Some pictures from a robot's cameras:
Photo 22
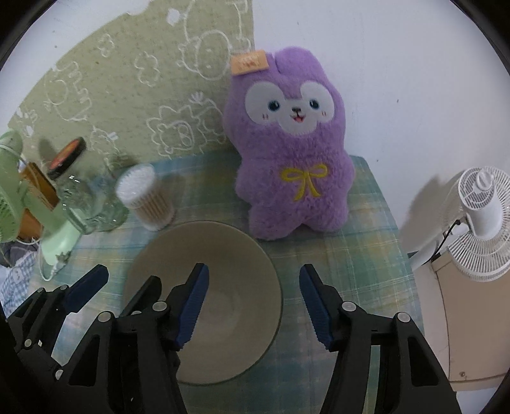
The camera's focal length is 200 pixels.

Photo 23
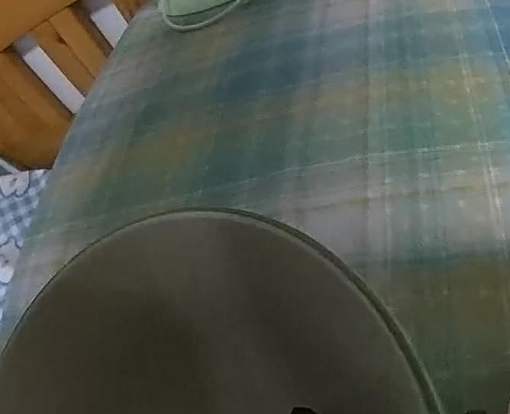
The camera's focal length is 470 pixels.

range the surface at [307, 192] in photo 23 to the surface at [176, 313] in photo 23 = 4.9 in
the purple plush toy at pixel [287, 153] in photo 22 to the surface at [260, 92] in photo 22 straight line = 2.7 in
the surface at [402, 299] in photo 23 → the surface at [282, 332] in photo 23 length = 3.6 in
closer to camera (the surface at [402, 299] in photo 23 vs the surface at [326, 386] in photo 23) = The surface at [326, 386] in photo 23
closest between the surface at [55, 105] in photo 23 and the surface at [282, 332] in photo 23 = The surface at [282, 332] in photo 23
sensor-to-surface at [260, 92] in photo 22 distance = 6.3 in
